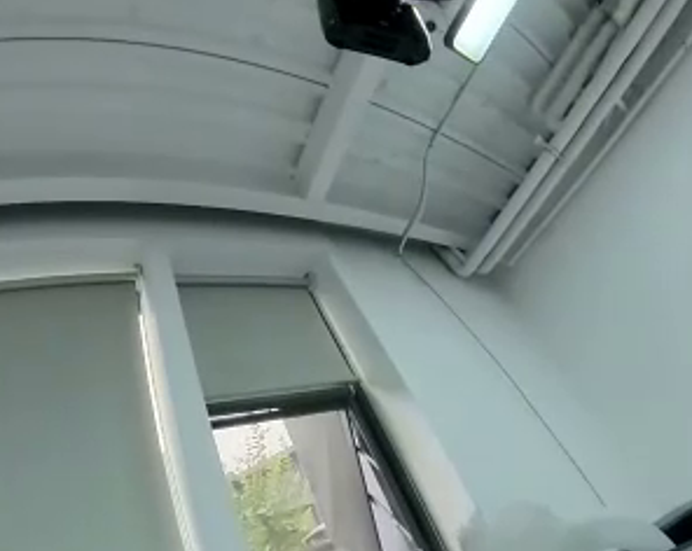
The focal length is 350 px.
<question>What's the range from the camera to the point at <601, 372>?</question>
<answer>1.90 metres, roughly.</answer>
<question>In terms of depth, which comes first from the camera: the point at <206, 129> or the point at <566, 239>?</question>
<answer>the point at <206, 129></answer>
<question>what is distance of the point at <580, 229> to the camera</question>
<answer>That's 2.22 metres.</answer>
<question>Determine whether the point at <501, 370> or the point at <223, 400> is closer to the camera.</question>
<answer>Closer: the point at <223, 400></answer>
<question>What is the distance between the camera and the point at <475, 159>?</question>
<answer>The point at <475, 159> sits about 2.28 metres away.</answer>
<question>How far is the point at <206, 129> from the point at <475, 159>?</question>
<answer>It's about 1.58 metres.</answer>
